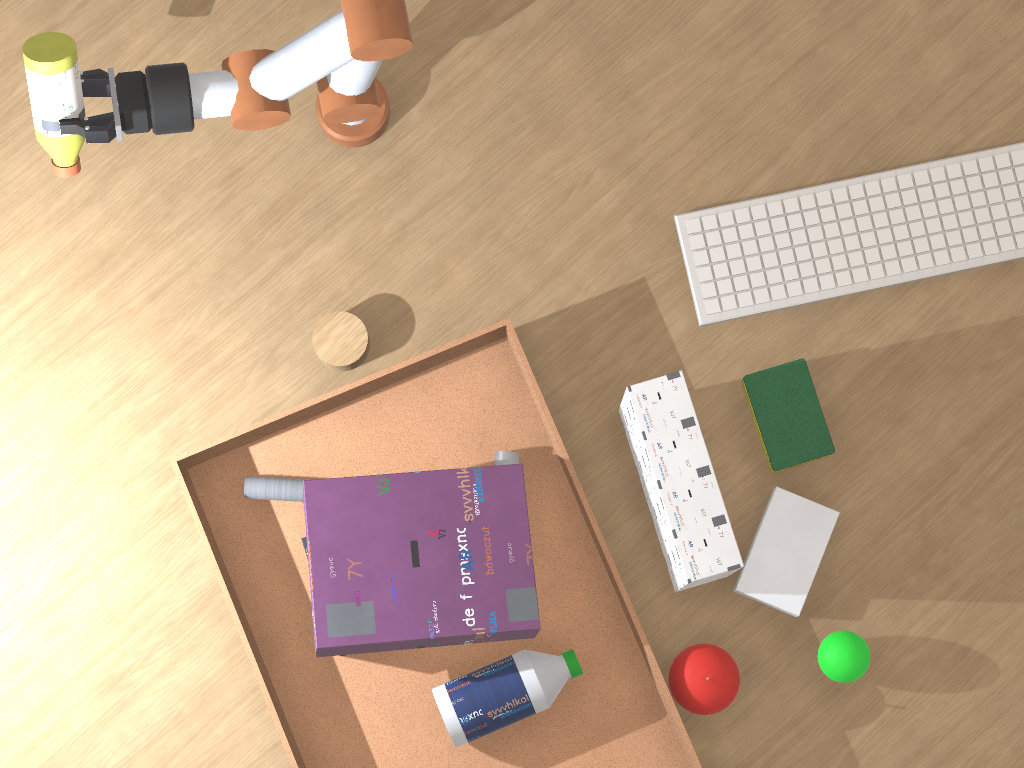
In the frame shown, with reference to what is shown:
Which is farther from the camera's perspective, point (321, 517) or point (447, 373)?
point (447, 373)

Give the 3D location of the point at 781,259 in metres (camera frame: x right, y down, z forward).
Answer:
(0.304, -0.141, 2.301)

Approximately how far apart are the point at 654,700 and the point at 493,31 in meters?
0.787

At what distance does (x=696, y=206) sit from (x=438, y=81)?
0.331 metres

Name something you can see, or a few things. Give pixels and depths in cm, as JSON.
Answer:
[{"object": "cylinder", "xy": [341, 341], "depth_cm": 226.7}, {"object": "sponge", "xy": [787, 415], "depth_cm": 226.0}]

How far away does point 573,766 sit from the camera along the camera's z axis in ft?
7.306

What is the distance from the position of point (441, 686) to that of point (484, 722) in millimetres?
62

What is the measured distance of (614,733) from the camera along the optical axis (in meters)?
2.232

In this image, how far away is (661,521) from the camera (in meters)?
2.177

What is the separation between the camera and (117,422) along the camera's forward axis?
7.512 feet

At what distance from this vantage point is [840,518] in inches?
89.44

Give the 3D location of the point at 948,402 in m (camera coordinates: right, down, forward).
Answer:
(0.491, 0.021, 2.292)

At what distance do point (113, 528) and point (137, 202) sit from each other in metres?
0.374

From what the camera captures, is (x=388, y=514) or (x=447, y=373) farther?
(x=447, y=373)

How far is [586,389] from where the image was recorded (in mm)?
2295

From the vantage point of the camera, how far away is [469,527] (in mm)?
2152

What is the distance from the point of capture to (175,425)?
7.510 ft
